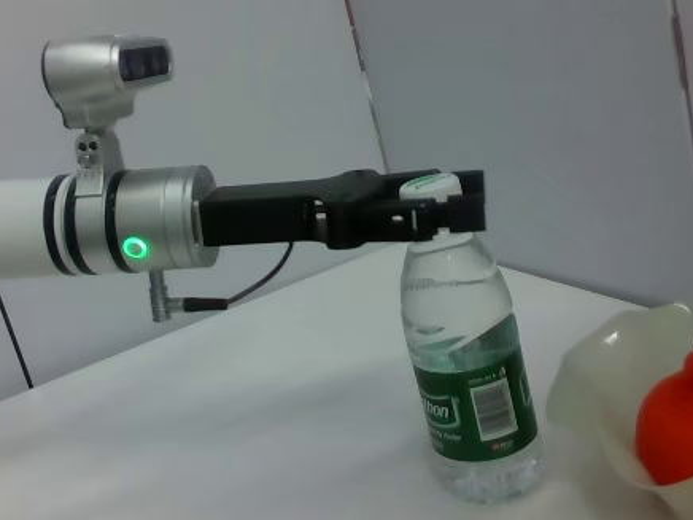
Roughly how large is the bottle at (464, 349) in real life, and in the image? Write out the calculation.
Real size ~ 15.1 cm
Edge pixels: (440, 233), (496, 501)
Size in pixels = sqrt((496 - 440)**2 + (501 - 233)**2) = 274 px
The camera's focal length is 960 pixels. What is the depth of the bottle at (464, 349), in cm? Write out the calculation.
Depth = focal length * real size / size in pixels = 960 * 15.1 / 274 = 52.9 cm
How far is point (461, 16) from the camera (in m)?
0.795
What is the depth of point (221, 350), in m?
0.849
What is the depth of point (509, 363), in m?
0.513
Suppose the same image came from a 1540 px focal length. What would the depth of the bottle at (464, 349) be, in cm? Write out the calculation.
Depth = focal length * real size / size in pixels = 1540 * 15.1 / 274 = 84.9 cm
